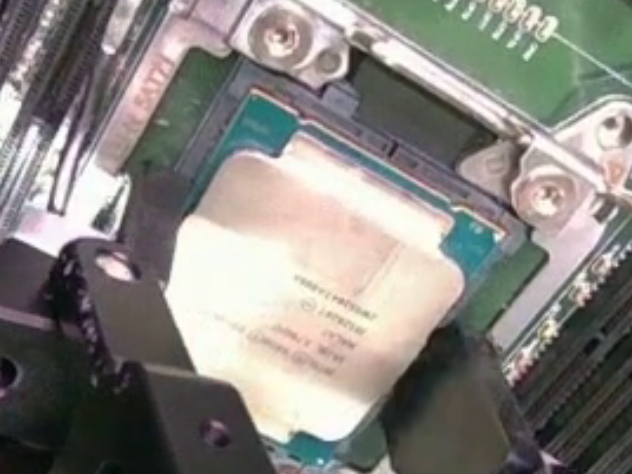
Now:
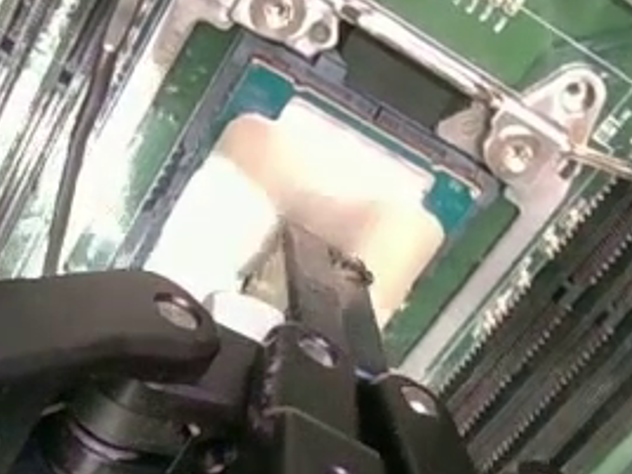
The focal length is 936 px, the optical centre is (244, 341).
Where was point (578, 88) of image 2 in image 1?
[616, 122]
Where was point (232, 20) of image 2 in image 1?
[229, 47]
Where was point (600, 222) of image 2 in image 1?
out of view
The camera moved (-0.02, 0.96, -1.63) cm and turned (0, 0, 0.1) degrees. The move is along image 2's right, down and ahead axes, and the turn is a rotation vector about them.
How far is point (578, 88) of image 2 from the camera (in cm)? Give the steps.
Same point in image 1: (616, 122)
Lens distortion: small
Without the rotation = (616, 122) rotated by (0, 0, -0.1) degrees = (616, 121)
Disparity in x = 616 − 578 = 38 px
Pixels from centre = 616 − 244 = 372 px
Depth = (focal length × move right − pixels from centre × move ahead) ÷ disparity = (936 × (-0.02) − 372 × (-1.63)) ÷ 38 = (-18.72 − (-606.36)) ÷ 38 = 587.64 ÷ 38 = 15.5 cm
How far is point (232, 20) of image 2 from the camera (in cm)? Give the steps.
Same point in image 1: (229, 47)
Lens distortion: small
Without the rotation = (229, 47) rotated by (0, 0, -0.1) degrees = (228, 47)
Disparity in y = 47 − 20 = 27 px
Pixels from centre = 47 − 341 = -294 px
Depth = (focal length × move down − pixels from centre × move ahead) ÷ disparity = (936 × 0.96 − (-294) × (-1.63)) ÷ 27 = (898.56 − 479.22) ÷ 27 = 419.34 ÷ 27 = 15.5 cm
